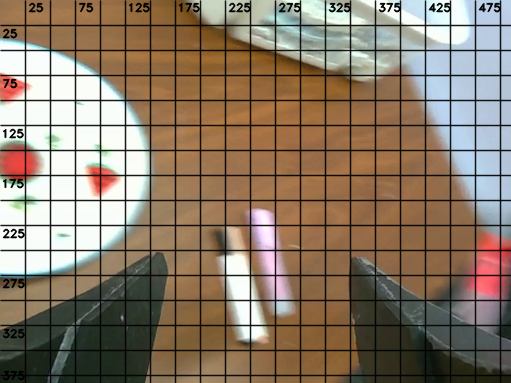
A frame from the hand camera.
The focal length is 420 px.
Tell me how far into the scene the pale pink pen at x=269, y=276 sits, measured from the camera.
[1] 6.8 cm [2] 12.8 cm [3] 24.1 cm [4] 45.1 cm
[4] 45.1 cm

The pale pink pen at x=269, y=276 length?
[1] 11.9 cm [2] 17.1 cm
[1] 11.9 cm

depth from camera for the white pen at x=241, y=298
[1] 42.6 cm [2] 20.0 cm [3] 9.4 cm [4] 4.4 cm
[1] 42.6 cm

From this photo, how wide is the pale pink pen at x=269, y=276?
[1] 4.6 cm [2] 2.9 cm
[2] 2.9 cm

